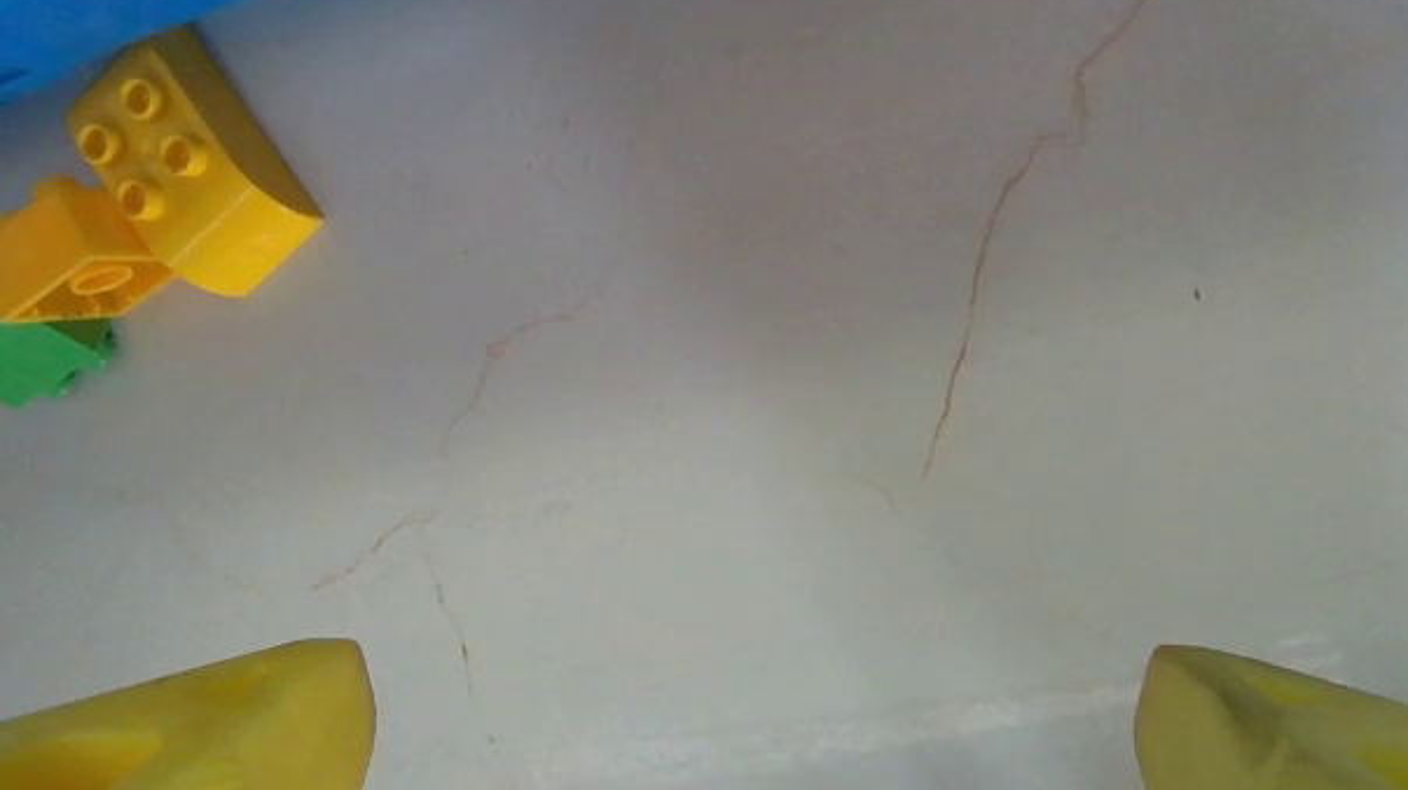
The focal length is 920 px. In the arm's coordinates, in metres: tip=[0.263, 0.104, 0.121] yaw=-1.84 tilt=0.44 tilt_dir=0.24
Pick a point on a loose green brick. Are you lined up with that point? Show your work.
Loose green brick: pixel (45, 361)
Going straight down, the gripper lands at: (866, 472)
Gap right in the picture ≈ -0.201 m
Gap up in the picture ≈ 0.021 m
Picture right, in the arm's axes = (cos(yaw), sin(yaw)) = (cos(-1.84), sin(-1.84)) = (-0.266, -0.964)
Picture up, in the arm's axes = (-sin(yaw), cos(yaw)) = (0.964, -0.266)
Move = gap right × picture right + gap up × picture up = -0.201 × (-0.266, -0.964) + 0.021 × (0.964, -0.266) = (0.074, 0.188) m
Goal = tip + move = (0.263, 0.104) + (0.074, 0.188) = (0.337, 0.292) m
Length of the move = √(0.074² + 0.188²) = 0.202 m
Lined up (within 0.02 m)? 0.202 ≥ 0.02, so no
